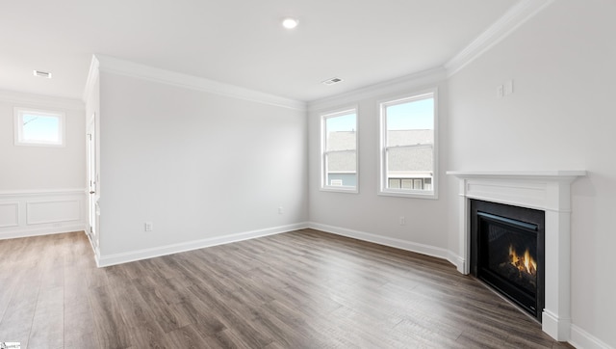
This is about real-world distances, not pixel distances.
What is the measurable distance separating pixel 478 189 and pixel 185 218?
412cm

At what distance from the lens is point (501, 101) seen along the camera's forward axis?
292cm

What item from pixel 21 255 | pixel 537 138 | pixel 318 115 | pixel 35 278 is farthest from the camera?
pixel 318 115

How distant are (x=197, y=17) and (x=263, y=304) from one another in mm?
2835

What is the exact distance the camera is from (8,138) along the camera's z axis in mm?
5352

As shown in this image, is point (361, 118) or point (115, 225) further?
point (361, 118)

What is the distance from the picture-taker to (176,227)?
443 cm

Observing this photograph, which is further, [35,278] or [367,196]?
[367,196]

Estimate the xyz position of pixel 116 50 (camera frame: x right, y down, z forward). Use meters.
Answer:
(-2.37, -1.53, 3.51)

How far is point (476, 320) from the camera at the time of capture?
2.37 meters

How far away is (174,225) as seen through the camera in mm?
4406

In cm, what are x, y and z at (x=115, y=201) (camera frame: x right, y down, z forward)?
(-264, 38, 389)

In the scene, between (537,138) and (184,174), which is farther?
(184,174)

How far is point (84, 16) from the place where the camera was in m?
2.74

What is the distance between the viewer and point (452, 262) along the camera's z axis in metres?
3.82

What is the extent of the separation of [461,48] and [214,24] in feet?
9.45

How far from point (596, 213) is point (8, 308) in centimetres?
489

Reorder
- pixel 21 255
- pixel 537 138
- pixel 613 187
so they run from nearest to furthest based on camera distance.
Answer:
pixel 613 187
pixel 537 138
pixel 21 255

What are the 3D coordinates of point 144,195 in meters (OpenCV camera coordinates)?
(-2.38, 0.30, 4.14)

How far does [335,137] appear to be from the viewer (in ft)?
19.3

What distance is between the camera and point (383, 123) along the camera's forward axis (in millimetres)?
4930

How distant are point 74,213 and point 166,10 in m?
5.47

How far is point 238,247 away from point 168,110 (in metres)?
2.41
